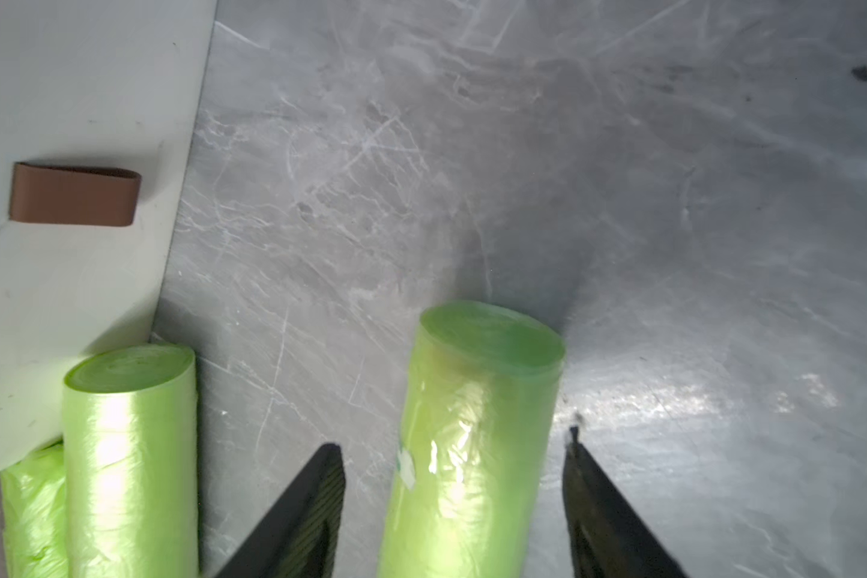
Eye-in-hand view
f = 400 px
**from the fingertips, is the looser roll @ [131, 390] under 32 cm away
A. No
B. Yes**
B

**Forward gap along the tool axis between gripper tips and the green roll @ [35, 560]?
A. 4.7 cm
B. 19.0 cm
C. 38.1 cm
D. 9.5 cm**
A

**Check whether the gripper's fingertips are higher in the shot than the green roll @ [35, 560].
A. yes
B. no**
A

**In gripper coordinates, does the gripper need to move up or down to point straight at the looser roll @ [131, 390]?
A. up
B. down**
B

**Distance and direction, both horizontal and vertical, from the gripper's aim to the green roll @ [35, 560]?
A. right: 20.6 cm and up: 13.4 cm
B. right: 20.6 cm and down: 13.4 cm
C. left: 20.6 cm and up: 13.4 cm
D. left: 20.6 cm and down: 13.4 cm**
D

